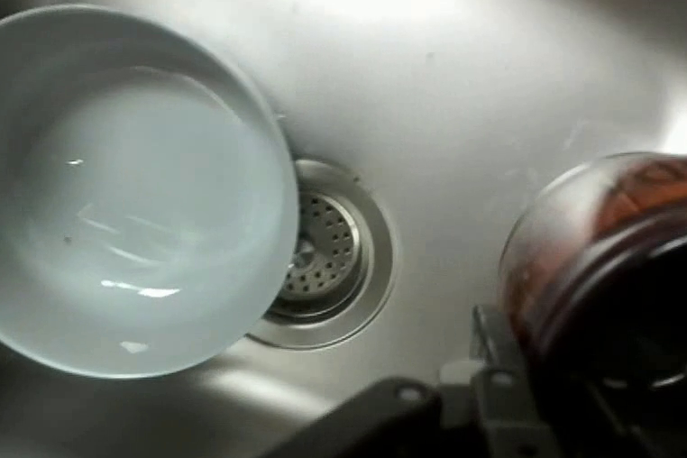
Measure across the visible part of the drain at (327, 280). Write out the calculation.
Actual size ~ 10.9 cm
Edges: (310, 347), (355, 177)
Size in pixels = sqrt((355 - 310)**2 + (347 - 177)**2) = 176 px
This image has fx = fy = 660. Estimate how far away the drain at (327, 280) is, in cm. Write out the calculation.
Distance from the camera = focal length * actual size / size in pixels = 660 * 10.9 / 176 = 40.9 cm
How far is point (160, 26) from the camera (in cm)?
29.5
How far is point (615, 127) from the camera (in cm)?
36.3
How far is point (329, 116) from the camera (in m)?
0.36
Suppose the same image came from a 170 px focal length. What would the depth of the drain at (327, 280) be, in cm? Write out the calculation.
Distance from the camera = focal length * actual size / size in pixels = 170 * 10.9 / 176 = 10.5 cm
